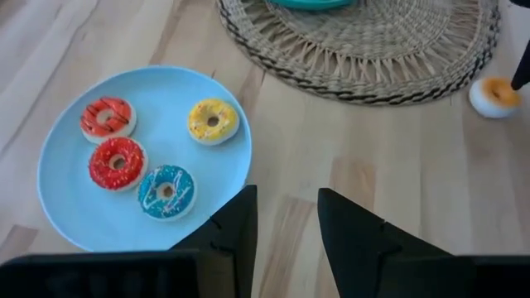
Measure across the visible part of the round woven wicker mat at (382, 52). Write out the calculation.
Actual size ≈ 32.4 cm
Opposite edges: (243, 52), (492, 52)
Size in the image = 492 − 243 = 249 px
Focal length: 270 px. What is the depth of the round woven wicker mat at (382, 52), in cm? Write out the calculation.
Distance from the camera = focal length × actual size / size in the image = 270 × 32.4 / 249 = 35.1 cm
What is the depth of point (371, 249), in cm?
6.5
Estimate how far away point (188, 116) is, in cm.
28.6
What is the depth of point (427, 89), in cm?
32.0
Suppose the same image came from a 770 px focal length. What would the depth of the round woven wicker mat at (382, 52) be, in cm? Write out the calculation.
Distance from the camera = focal length × actual size / size in the image = 770 × 32.4 / 249 = 100.2 cm
